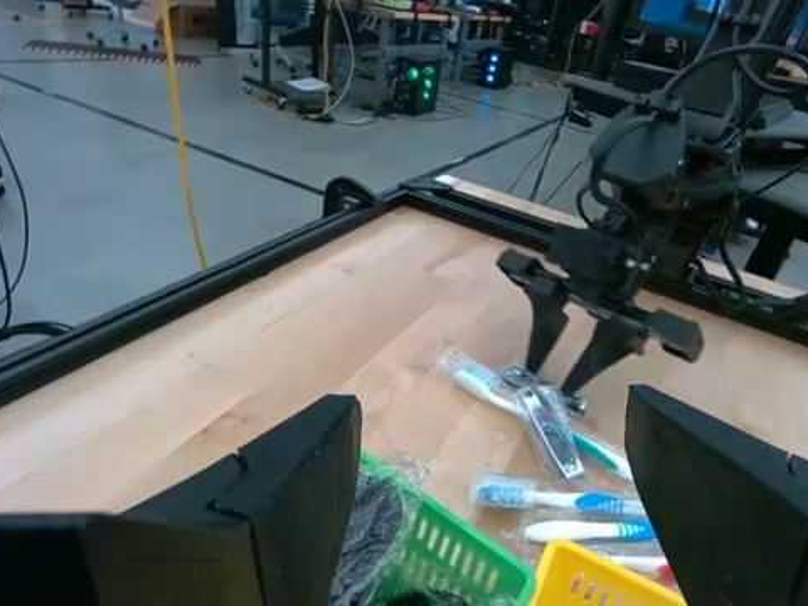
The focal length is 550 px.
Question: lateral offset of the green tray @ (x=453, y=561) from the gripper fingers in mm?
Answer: Left 4 mm.

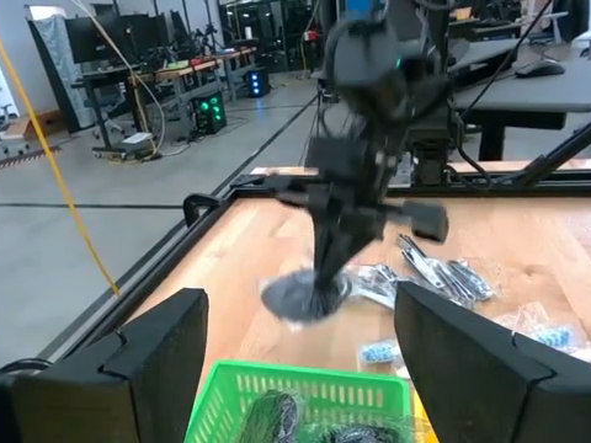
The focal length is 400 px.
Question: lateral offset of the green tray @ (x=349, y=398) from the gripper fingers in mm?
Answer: Right 55 mm.

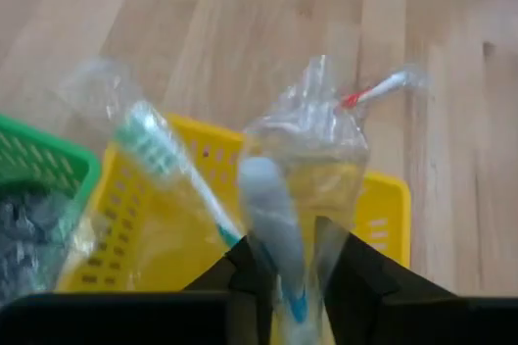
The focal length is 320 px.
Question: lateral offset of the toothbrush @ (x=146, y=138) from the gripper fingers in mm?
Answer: Left 60 mm.

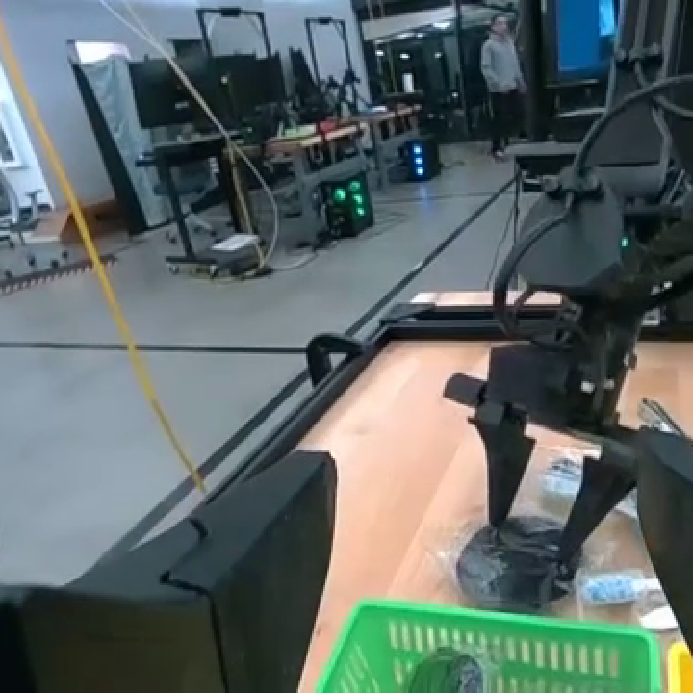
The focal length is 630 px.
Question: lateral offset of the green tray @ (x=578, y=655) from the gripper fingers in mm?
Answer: Right 63 mm.

